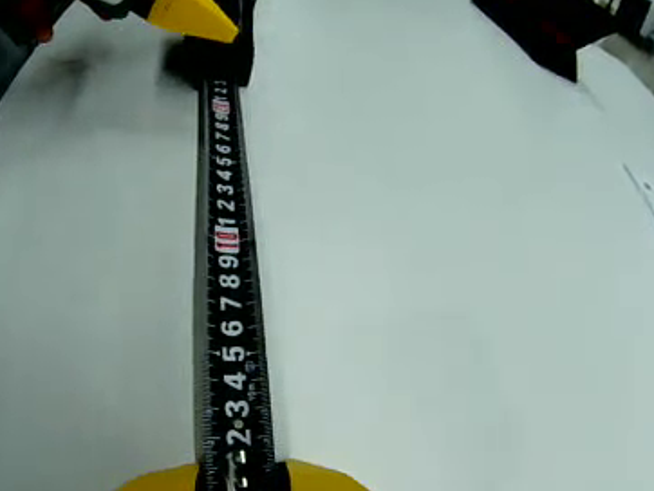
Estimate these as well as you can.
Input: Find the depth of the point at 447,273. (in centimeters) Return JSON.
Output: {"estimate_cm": 18.1}
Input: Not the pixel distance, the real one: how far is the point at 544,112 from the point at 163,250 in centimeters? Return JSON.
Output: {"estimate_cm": 35.1}
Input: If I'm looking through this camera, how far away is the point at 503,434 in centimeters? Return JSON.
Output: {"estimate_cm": 14.2}
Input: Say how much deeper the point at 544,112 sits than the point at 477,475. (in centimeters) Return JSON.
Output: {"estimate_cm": 18.2}
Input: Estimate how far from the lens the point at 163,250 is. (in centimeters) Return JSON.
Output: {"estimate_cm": 15.9}
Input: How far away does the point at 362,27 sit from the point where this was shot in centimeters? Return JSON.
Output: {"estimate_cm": 32.7}
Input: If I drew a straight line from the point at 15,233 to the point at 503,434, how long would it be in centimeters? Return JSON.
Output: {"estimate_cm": 25.5}
